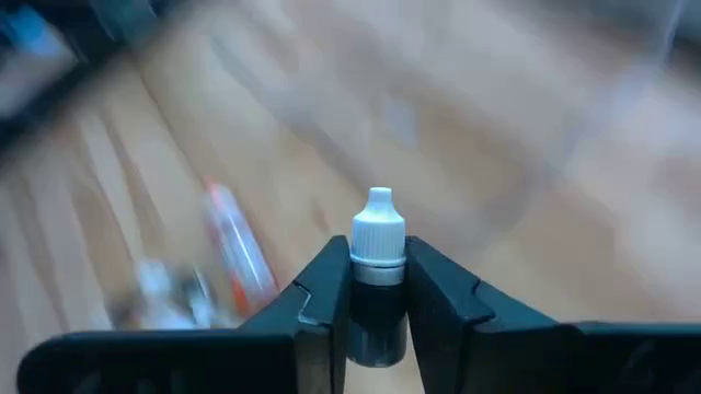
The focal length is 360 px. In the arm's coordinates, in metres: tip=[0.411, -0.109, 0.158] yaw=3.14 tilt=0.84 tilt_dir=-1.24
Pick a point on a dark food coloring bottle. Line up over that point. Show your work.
Dark food coloring bottle: pixel (378, 287)
Where the gripper would land: (384, 257)
Gap right in the image: about 0.003 m
Gap up in the image: about -0.012 m
Image right, in the arm's axes = (cos(yaw), sin(yaw)) = (cos(3.14), sin(3.14)) = (-1.000, 0.002)
Image up, in the arm's axes = (-sin(yaw), cos(yaw)) = (-0.002, -1.000)
Move = gap right * image right + gap up * image up = 0.003 * (-1.000, 0.002) + (-0.012) * (-0.002, -1.000) = (-0.003, 0.012) m
Target = tip + move = (0.411, -0.109) + (-0.003, 0.012) = (0.408, -0.097) m
Distance to move = sqrt((-0.003)^2 + 0.012^2) = 0.012 m
Lined up already (within 0.02 m)? 0.012 < 0.02, so yes
